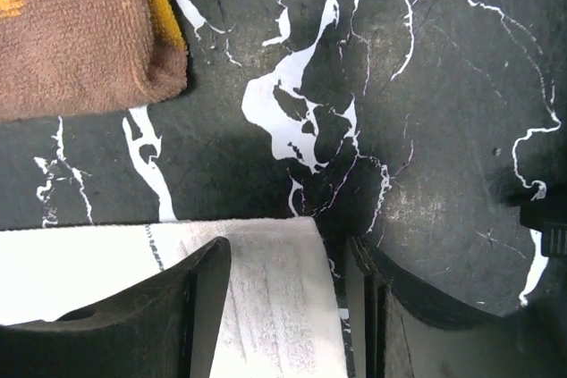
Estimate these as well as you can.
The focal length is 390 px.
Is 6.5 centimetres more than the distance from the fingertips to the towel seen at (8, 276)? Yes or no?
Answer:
no
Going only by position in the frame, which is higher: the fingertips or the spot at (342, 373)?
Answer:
the fingertips
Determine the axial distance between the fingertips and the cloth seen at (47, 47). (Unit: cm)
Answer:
2.2 centimetres
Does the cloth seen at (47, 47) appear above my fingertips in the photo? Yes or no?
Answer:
yes
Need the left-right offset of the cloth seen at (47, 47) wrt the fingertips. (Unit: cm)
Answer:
left by 6.5 centimetres
